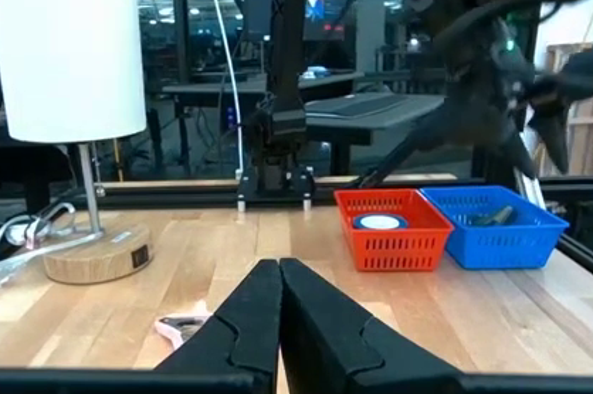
What is the current distance between the fingertips and the red basket at <386, 228>? I need it in meters. No need to be exact. Digits only.
0.44
